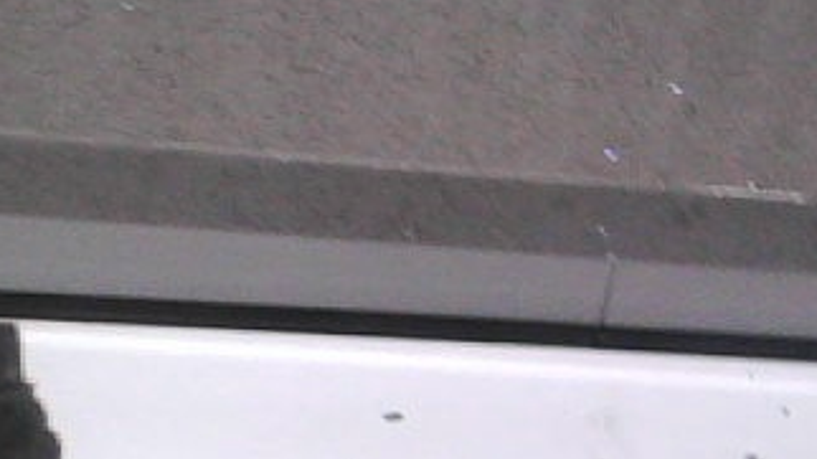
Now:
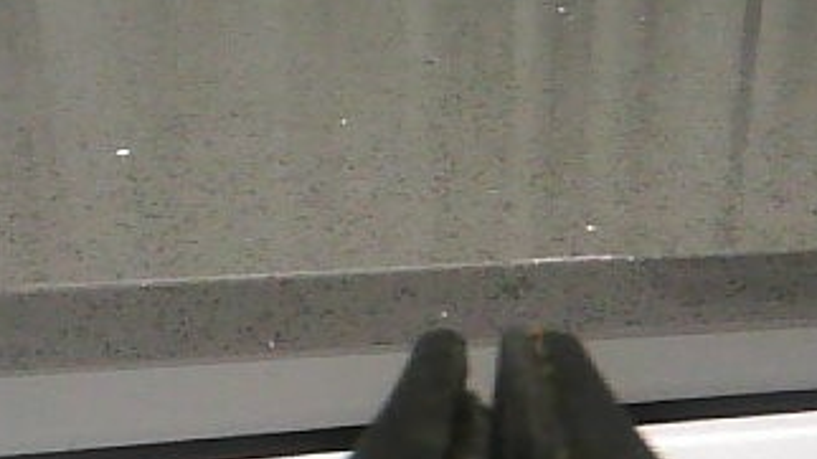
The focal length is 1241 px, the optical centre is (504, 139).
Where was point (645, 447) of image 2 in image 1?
on the gripper
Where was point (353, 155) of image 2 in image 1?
[525, 17]
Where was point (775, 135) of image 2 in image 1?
out of view
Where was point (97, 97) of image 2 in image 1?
out of view
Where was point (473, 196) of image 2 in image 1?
[652, 92]
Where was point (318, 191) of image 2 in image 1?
[481, 61]
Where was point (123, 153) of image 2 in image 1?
out of view
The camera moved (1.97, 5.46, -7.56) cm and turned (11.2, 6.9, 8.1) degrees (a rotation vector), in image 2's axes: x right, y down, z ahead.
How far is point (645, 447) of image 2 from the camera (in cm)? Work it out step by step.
Match in image 1: it moves with the camera, so can't triangulate
Depth: about 9.7 cm
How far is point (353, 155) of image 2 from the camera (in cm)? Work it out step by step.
Match in image 1: (525, 17)
Lens distortion: small
Without the rotation = (525, 17) rotated by (-11.2, -6.9, -8.1) degrees = (375, 269)
Shift in y = 269 - 155 = 114 px
Pixels from centre = 269 - 139 = 130 px
Depth = (focal length * move down - pixels from centre * move ahead) / shift = (1241 * 5.46 - 130 * (-7.56)) / 114 = (6775.86 - (-982.8)) / 114 = 7758.66 / 114 = 68.1 cm
